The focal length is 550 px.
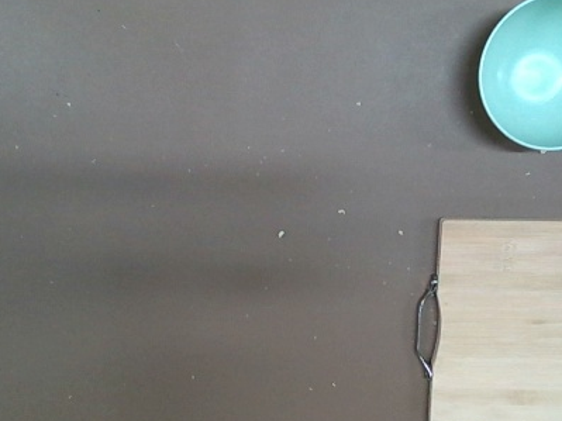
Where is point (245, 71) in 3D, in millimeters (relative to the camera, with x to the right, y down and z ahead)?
(-33, -136, 544)

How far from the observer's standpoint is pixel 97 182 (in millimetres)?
582

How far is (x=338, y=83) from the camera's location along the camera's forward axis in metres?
0.535

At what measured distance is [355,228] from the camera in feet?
1.830

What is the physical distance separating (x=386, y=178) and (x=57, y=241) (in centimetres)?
35.3

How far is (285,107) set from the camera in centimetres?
54.5

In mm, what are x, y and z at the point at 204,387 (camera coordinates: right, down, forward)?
(-84, 199, 610)

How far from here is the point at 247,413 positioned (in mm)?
609

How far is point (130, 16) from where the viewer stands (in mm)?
549

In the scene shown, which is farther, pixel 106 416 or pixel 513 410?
pixel 106 416

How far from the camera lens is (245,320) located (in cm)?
58.9

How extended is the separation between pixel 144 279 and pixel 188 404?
0.152 metres

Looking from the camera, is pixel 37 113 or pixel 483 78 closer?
pixel 483 78

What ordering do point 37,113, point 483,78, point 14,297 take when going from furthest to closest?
point 14,297
point 37,113
point 483,78

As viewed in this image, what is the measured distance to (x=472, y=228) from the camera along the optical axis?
1.743ft

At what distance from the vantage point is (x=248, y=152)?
558 mm

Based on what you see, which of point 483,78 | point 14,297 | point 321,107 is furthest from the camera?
point 14,297

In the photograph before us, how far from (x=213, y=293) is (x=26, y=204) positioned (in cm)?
21.6

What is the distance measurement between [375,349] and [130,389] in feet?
0.915

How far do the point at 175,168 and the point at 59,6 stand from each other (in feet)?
0.617

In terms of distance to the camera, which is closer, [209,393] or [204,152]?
[204,152]

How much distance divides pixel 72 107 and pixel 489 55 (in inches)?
16.04

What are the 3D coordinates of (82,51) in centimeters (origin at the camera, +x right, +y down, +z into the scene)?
(-19.3, -15.6, 56.0)
